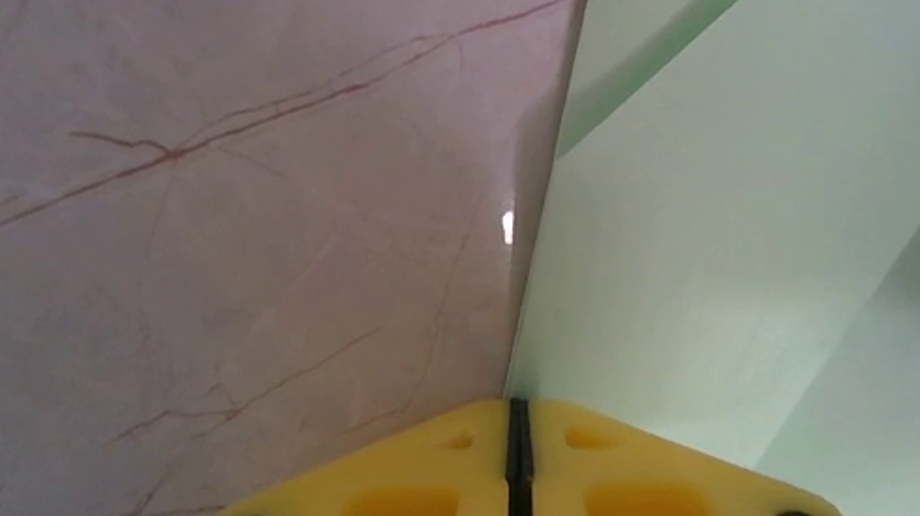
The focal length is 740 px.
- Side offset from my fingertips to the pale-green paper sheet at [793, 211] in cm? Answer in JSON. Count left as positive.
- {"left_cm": -3.8}
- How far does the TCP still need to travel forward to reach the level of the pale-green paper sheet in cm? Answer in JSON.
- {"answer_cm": 2.1}
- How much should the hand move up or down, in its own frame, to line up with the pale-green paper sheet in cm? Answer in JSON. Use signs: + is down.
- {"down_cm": -2.0}
